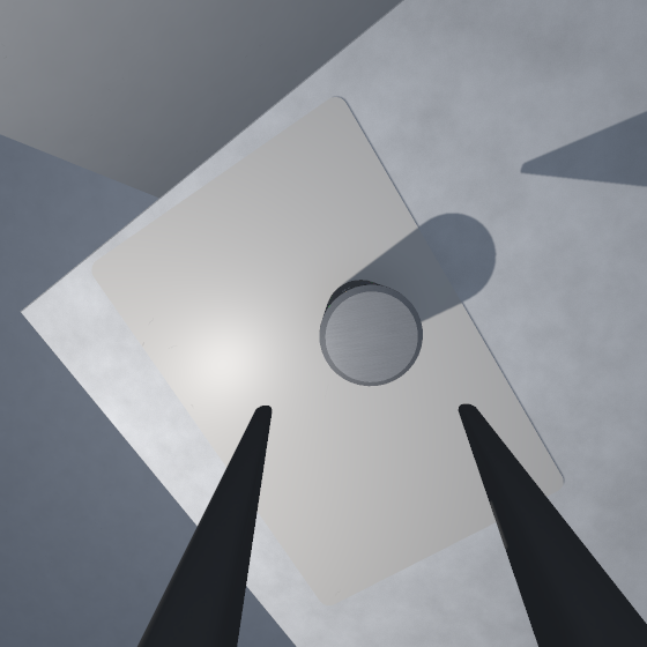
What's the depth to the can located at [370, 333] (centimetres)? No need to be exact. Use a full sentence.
Along the camera's viewing axis, the can located at [370, 333] is 22 centimetres out.

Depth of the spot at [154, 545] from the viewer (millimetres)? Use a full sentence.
The camera sees the spot at [154, 545] at a depth of 1227 millimetres.

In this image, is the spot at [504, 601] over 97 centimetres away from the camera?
no

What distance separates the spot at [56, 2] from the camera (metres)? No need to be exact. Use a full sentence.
The spot at [56, 2] sits 0.44 metres from the camera.

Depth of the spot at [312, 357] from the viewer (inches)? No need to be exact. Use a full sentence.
Along the camera's viewing axis, the spot at [312, 357] is 14 inches out.

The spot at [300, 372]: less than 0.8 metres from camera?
yes

